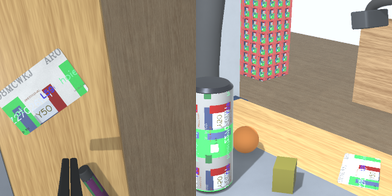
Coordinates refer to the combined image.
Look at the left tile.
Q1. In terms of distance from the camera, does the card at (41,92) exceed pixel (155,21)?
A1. No

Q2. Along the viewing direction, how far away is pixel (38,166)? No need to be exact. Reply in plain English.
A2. Pixel (38,166) appears at a camera distance of 20 centimetres.

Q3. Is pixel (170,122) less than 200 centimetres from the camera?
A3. Yes

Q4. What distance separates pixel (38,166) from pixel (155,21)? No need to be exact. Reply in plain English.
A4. Straight-line distance, pixel (38,166) to pixel (155,21): 99 centimetres.

